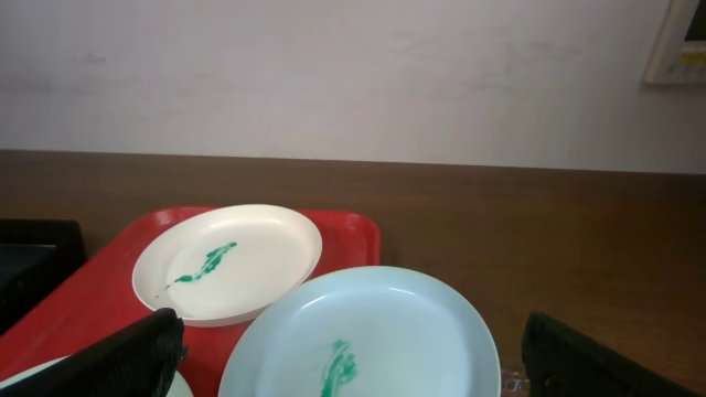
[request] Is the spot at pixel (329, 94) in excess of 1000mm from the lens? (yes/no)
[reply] No
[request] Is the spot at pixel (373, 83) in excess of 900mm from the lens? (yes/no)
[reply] No
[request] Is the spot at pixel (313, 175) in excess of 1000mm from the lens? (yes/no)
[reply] No
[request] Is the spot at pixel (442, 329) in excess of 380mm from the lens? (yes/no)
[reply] No
